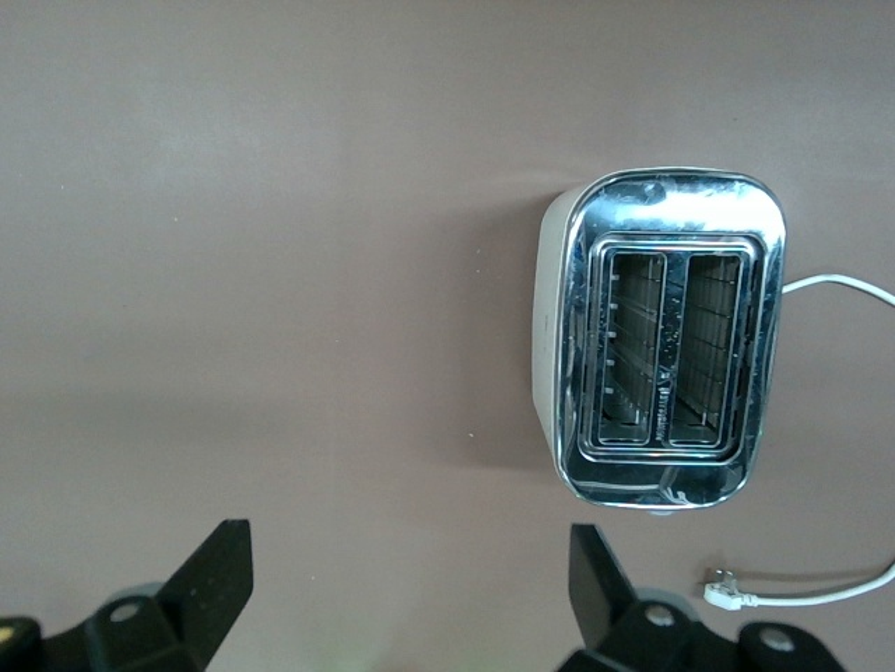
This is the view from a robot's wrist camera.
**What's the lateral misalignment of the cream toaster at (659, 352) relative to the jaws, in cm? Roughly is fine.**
Right 16 centimetres.

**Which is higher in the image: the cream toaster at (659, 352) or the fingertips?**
The cream toaster at (659, 352).

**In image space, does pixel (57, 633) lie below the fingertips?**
Yes.

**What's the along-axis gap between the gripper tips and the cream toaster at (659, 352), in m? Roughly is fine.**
Approximately 0.22 metres.

